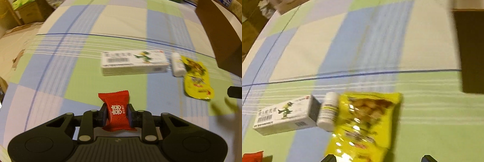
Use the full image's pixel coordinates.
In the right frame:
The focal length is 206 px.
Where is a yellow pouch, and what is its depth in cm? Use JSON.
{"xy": [365, 128], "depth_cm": 23.6}
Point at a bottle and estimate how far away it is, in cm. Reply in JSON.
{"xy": [328, 112], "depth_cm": 25.6}
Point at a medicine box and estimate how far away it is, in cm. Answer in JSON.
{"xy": [285, 116], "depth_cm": 28.3}
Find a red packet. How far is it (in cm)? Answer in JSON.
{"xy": [251, 158], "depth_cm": 26.0}
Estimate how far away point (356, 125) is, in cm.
24.0
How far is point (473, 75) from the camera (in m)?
0.191
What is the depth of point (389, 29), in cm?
32.7
